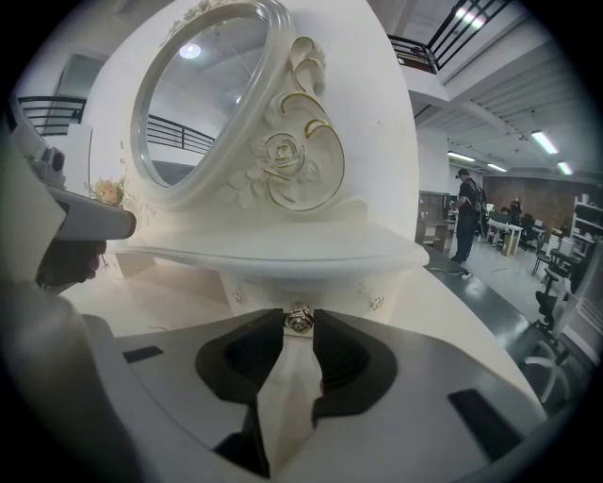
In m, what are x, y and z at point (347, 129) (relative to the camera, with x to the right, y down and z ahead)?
(0.071, -0.169, 0.182)

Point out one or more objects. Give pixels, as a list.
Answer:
- low shelf (283, 248)
- knob (301, 318)

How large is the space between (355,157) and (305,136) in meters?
0.082

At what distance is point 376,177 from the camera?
0.667ft

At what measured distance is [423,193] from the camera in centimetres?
249.9

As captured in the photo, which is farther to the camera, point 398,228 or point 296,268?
point 398,228

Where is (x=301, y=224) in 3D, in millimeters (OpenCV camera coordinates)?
(0, -20, 199)

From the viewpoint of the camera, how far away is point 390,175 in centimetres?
20.2

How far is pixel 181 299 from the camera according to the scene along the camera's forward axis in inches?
7.32

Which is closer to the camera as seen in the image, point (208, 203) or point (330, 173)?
point (330, 173)

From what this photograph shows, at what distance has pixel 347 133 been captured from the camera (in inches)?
7.24

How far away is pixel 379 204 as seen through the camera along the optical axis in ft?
0.703

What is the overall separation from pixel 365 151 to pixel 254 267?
22.8cm

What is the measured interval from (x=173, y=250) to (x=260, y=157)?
17.0 cm

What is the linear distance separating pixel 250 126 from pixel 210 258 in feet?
0.634

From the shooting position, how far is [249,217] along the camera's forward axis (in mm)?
225

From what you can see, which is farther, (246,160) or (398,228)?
(398,228)

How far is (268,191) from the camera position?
0.202m
